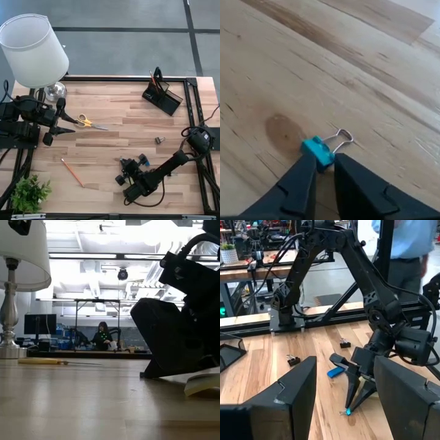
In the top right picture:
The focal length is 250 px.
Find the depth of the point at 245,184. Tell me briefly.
Its depth is about 4.0in.
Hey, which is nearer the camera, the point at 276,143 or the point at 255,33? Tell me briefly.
The nearer one is the point at 276,143.
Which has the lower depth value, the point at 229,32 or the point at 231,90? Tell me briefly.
The point at 231,90 is the nearer one.
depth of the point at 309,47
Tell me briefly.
I'd estimate 6.5in.
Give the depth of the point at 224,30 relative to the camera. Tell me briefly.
Approximately 6.5in.
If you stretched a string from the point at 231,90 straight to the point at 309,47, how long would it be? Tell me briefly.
2.3in or so.
